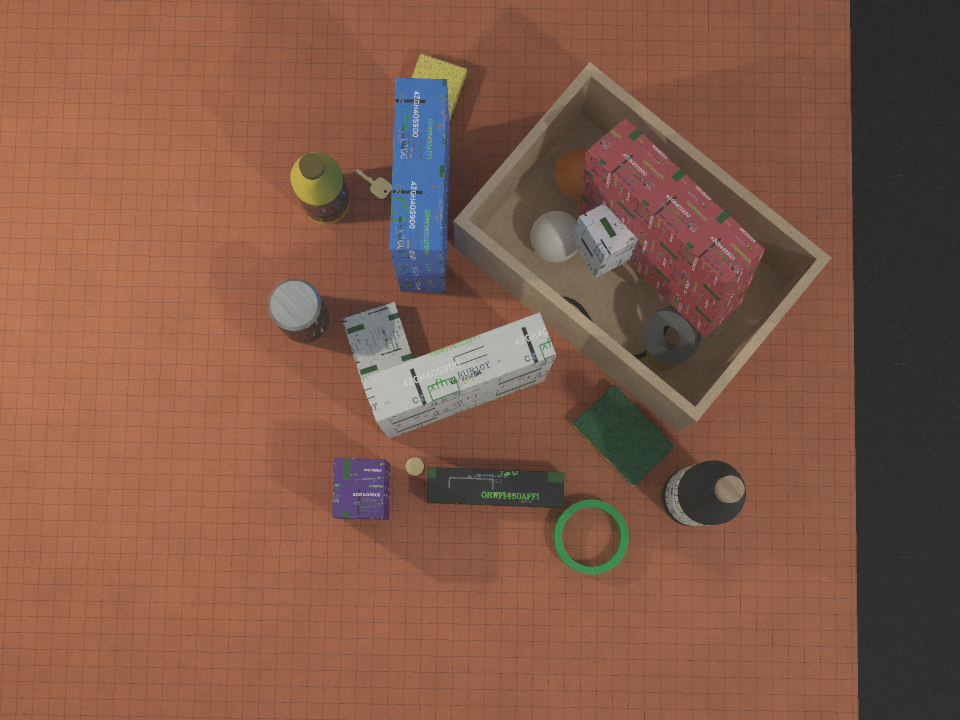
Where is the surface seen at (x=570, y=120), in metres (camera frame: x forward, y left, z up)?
(1.978, -0.119, 0.314)

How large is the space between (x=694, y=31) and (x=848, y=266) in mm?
378

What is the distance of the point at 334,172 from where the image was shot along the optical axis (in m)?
1.858

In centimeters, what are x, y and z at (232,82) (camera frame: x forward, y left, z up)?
(202.5, 33.2, 37.2)

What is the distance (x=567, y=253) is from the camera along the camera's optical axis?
1.947m

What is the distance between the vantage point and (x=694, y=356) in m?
1.983

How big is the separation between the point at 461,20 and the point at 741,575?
0.826 metres

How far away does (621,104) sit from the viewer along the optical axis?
1.864m

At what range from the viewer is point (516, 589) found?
76.67 inches

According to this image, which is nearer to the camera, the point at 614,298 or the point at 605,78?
the point at 605,78

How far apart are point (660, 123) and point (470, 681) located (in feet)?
2.439

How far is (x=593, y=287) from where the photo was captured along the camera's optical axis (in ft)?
6.537

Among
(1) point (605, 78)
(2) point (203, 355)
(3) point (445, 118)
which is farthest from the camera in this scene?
(2) point (203, 355)

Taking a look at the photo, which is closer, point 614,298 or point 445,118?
point 445,118

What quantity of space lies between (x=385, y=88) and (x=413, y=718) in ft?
2.718

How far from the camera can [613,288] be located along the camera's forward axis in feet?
6.537

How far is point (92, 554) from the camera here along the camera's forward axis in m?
1.948
